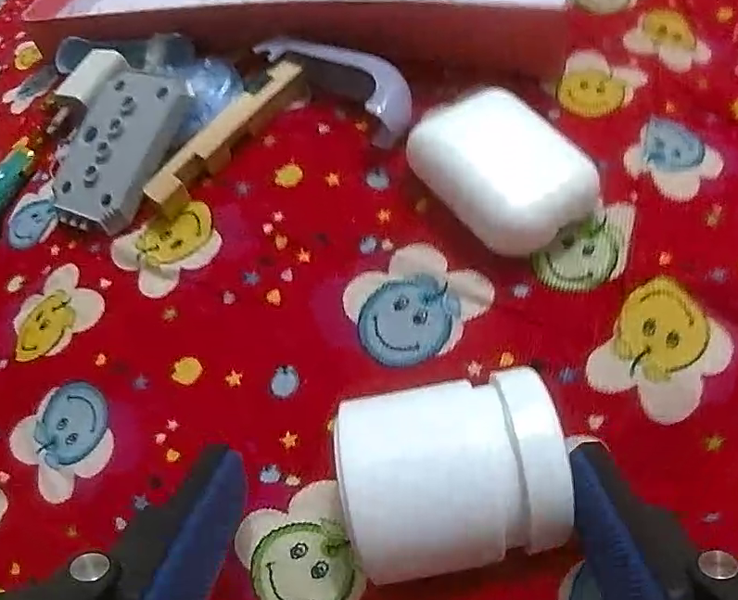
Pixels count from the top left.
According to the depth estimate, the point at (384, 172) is 19 cm from the camera.
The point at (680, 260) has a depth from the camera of 15 cm.
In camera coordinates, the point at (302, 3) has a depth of 19 cm.
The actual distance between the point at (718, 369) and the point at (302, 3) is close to 19 cm.
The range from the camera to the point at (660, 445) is 12 cm.
